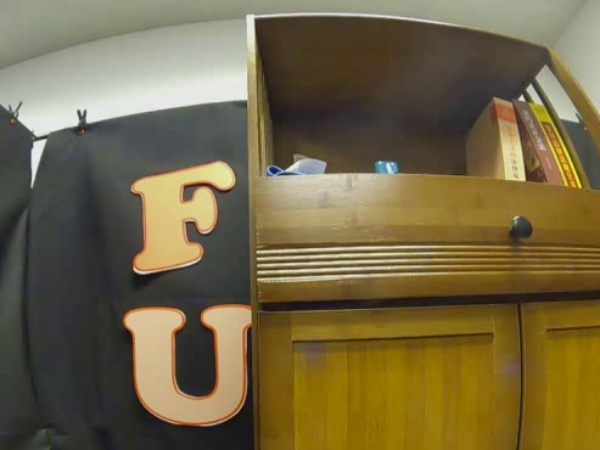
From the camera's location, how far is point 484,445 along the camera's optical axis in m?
0.302

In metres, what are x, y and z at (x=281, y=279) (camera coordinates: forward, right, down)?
(0.372, -0.017, 0.059)

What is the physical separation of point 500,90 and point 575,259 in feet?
1.875

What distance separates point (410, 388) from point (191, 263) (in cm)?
70.2

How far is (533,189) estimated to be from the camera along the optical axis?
1.388 ft

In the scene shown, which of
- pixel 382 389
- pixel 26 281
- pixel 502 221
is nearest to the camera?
pixel 382 389

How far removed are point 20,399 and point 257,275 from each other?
2.542 feet

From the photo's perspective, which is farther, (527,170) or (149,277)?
(149,277)

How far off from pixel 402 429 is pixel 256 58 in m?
0.607

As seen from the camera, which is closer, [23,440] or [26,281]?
[23,440]

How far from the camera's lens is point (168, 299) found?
2.901ft

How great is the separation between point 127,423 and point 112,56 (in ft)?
6.768

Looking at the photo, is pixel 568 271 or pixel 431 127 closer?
pixel 568 271

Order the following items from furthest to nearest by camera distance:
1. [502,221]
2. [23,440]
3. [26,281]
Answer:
[26,281] > [23,440] > [502,221]

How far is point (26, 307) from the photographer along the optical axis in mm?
807

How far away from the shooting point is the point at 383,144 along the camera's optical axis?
3.022ft

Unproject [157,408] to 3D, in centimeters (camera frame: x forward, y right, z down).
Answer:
(77.6, -33.5, 48.3)

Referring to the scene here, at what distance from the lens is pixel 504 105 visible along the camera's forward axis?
2.242 ft

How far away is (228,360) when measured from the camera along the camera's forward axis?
0.812m

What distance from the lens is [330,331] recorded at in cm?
34.8

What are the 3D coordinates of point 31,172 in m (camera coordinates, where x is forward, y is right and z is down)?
(1.027, -0.834, -0.246)

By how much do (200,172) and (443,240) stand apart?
31.56 inches

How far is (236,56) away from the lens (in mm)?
1788
